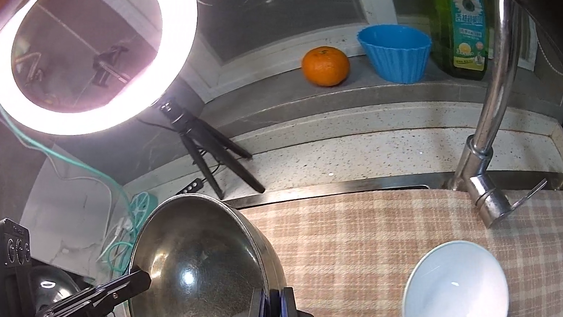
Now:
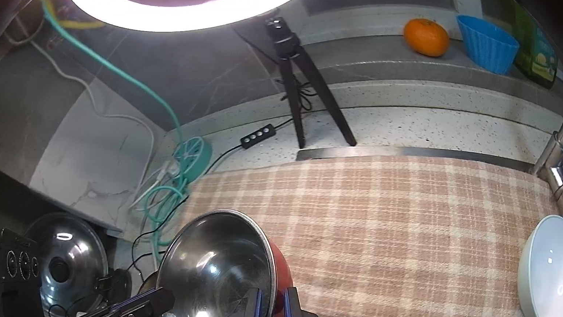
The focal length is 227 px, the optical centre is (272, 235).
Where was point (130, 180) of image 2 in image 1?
[96, 234]
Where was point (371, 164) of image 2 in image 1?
[267, 214]
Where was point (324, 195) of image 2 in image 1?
hidden
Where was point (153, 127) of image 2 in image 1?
[110, 183]
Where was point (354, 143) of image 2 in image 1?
[262, 190]
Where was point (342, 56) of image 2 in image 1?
[248, 106]
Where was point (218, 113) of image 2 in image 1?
[158, 169]
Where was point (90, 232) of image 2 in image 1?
[69, 280]
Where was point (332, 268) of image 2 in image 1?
hidden
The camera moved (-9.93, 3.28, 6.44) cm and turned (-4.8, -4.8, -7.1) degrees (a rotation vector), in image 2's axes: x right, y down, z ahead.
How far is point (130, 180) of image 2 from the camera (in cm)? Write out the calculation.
In image 1: (96, 234)
Lens distortion: too large to triangulate
Depth by eye ≈ 47.6 cm
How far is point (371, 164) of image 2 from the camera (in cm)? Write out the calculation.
In image 1: (267, 214)
Lens distortion: too large to triangulate
Depth by eye ≈ 25.5 cm
